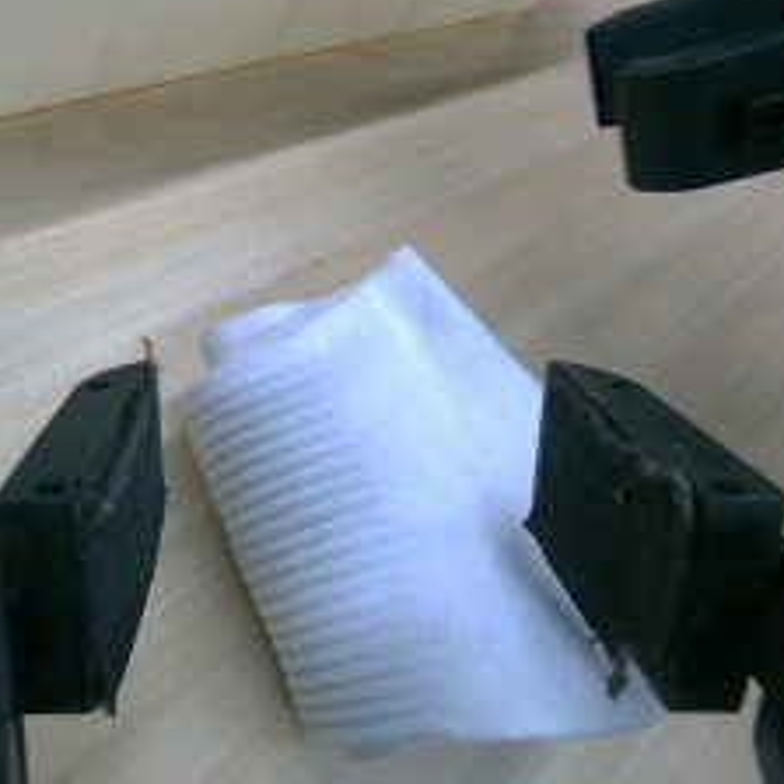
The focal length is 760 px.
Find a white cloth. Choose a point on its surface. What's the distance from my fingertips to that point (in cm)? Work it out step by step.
Where the fingertips would meet: at (355, 414), depth ≈ 11.4 cm
White cloth: at (365, 407), depth ≈ 14.4 cm
Ahead = object depth − fingertip depth = 14.4 − 11.4 = 3.0 cm
Right of the fingertips ≈ 0.5 cm
Down from the fingertips ≈ 0.1 cm
Total distance = √(ahead² + right² + down²) = √(3.0² + 0.5² + 0.1²) = 3.0 cm
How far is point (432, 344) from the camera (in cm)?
15.7
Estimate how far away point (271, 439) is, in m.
0.141
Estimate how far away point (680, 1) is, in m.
0.159
